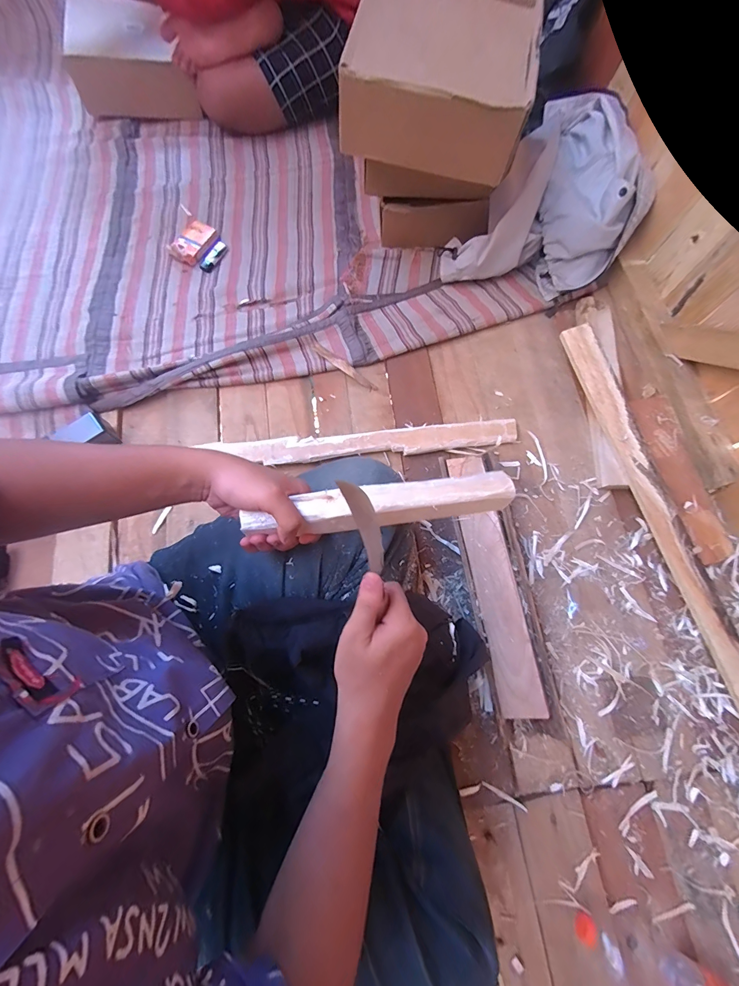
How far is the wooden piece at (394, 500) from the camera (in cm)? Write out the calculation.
Opposite edges: (240, 522), (515, 488)
Real span: about 26.7 cm
Apparent span = sqrt((515 - 240)^2 + (522 - 488)^2) = 277 px
Focal length: about 370 px
Distance from the camera = focal length * real span / apparent span = 370 * 26.7 / 277 = 35.7 cm
